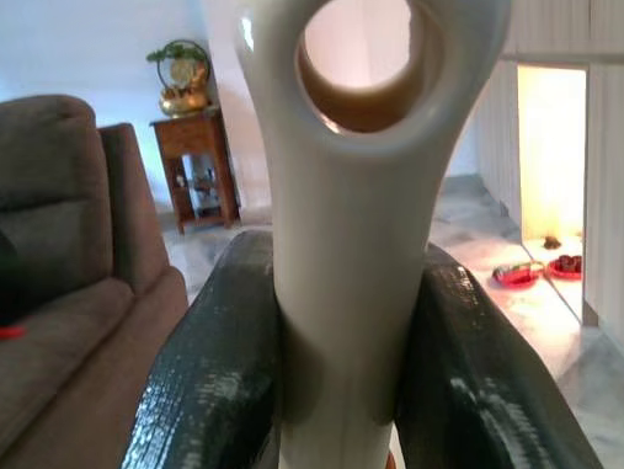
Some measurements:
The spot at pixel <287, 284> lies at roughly 6.8cm from the camera.
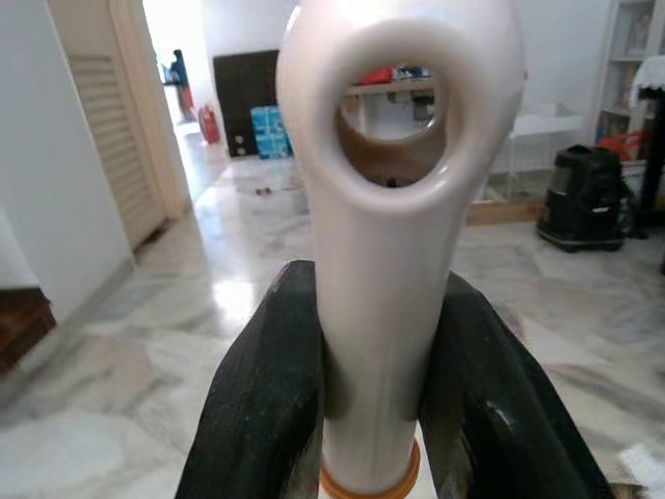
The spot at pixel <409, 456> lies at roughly 9.6cm from the camera.
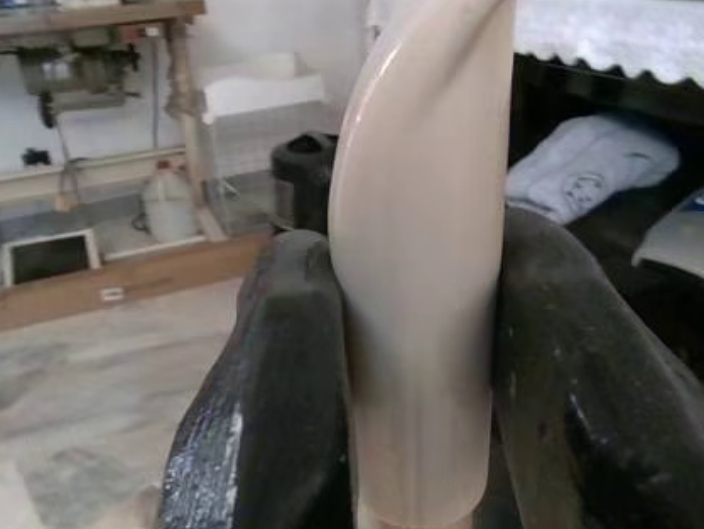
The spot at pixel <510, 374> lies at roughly 7.9cm from the camera.
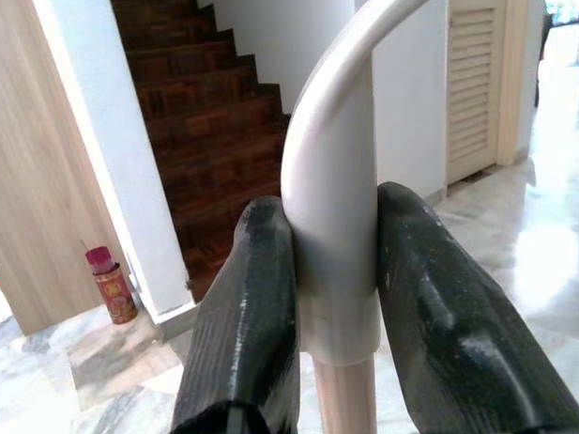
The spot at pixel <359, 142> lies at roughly 7.5cm from the camera.
